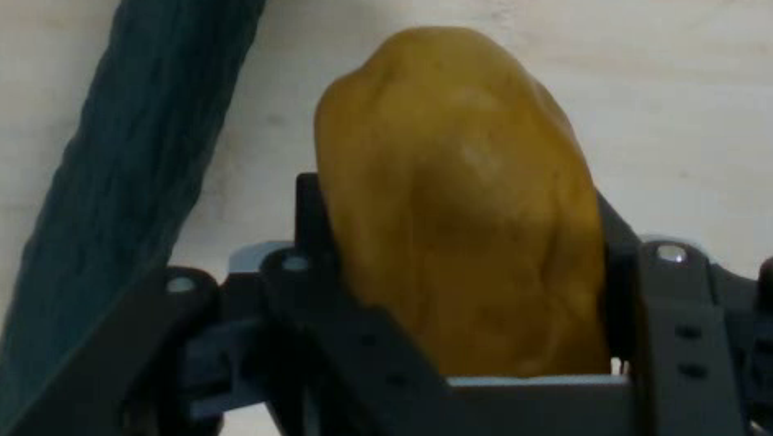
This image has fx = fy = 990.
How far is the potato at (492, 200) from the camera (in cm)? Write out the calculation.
Real size ≈ 4.3 cm
Endpoints: (326, 209), (596, 195)
Size in pixels = √((596 − 326)² + (209 − 195)²) = 270 px
Distance = focal length × real size / size in pixels = 990 × 4.3 / 270 = 15.8 cm
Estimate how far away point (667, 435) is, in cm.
9.8
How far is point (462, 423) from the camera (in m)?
0.100
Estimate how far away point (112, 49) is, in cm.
25.3
